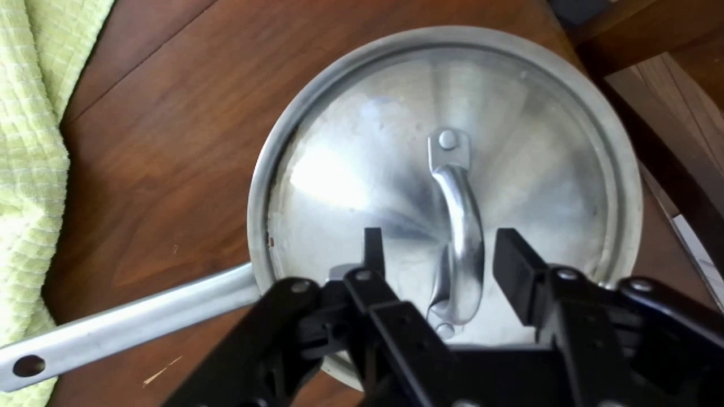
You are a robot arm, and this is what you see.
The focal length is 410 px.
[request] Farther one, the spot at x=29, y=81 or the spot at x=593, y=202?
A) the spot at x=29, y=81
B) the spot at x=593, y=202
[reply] A) the spot at x=29, y=81
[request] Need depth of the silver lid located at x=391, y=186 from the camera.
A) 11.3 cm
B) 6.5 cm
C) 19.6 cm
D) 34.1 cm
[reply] C) 19.6 cm
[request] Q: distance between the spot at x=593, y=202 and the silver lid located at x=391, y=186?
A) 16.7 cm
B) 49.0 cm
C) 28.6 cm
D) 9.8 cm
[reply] D) 9.8 cm
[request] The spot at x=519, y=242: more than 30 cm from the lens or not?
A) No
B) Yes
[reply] A) No
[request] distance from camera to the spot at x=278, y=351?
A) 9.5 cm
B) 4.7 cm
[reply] A) 9.5 cm
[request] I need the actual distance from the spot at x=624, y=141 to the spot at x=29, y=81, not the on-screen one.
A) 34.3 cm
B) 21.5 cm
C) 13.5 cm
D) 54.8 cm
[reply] A) 34.3 cm
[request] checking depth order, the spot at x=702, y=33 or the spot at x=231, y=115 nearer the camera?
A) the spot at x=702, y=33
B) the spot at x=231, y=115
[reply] A) the spot at x=702, y=33
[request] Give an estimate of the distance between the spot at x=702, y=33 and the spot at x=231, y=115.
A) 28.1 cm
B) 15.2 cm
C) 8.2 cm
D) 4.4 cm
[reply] A) 28.1 cm
